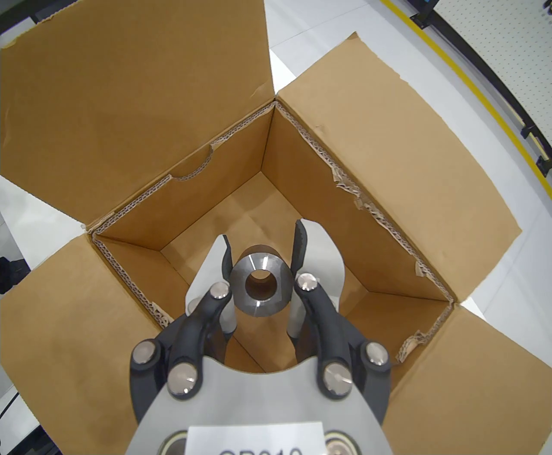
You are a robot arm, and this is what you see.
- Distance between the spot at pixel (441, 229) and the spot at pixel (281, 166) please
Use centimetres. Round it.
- Close to 21 centimetres.
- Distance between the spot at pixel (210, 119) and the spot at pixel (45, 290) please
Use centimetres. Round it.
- Close to 20 centimetres.
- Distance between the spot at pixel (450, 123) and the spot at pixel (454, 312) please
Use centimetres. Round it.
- Close to 176 centimetres.
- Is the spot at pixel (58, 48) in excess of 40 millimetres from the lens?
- Yes
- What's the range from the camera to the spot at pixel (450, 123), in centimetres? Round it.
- Its depth is about 134 centimetres.
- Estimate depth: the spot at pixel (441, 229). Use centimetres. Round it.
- 22 centimetres.
